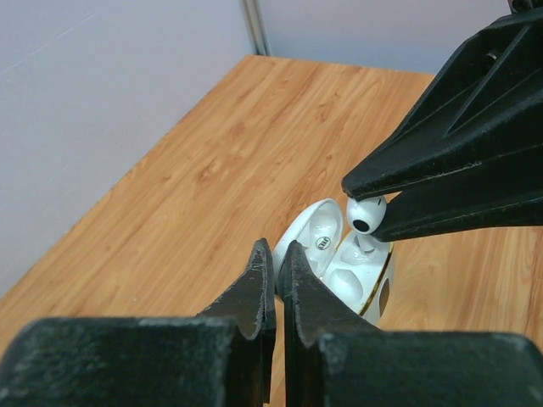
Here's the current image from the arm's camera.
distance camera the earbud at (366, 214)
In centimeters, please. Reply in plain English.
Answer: Measured from the camera, the earbud at (366, 214) is 13.4 cm away.
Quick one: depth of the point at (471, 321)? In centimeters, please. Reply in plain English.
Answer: The point at (471, 321) has a depth from the camera of 37.7 cm.
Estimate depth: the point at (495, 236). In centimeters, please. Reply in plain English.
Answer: In camera coordinates, the point at (495, 236) has a depth of 43.4 cm.
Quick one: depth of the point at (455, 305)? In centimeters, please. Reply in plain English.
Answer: The point at (455, 305) lies at roughly 39.2 cm from the camera.
